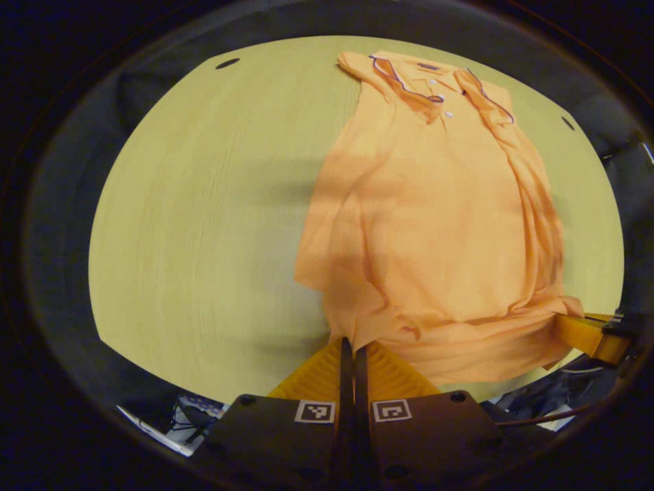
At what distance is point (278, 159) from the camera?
214 millimetres

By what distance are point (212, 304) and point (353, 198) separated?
17.8cm

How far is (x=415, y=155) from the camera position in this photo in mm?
204

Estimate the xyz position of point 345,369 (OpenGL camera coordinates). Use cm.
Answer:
(0.8, -7.7, -10.1)

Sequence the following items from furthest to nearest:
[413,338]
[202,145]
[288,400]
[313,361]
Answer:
[202,145] → [413,338] → [313,361] → [288,400]

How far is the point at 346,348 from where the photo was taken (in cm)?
12.6

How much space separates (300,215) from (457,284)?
0.537 ft

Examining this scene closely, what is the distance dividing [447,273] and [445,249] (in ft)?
0.083

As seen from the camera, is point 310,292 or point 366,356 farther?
point 310,292

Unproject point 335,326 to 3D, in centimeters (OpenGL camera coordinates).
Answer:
(0.6, -7.3, -16.2)

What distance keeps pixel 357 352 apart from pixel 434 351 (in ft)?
0.290

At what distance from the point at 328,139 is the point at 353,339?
226 mm

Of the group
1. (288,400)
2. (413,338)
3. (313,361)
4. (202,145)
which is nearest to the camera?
(288,400)

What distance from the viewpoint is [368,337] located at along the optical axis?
0.143 meters

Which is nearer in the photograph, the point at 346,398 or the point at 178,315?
the point at 346,398

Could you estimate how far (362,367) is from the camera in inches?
4.03

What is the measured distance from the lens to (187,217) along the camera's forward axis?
20.6cm

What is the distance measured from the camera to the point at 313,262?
7.34 inches

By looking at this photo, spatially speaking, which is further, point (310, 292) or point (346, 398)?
point (310, 292)

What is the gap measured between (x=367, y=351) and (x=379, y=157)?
202 millimetres

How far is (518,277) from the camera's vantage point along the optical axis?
0.552 feet

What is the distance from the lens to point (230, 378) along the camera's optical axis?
0.558 feet

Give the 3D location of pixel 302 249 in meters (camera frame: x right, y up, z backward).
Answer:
(-0.021, -0.004, -0.190)
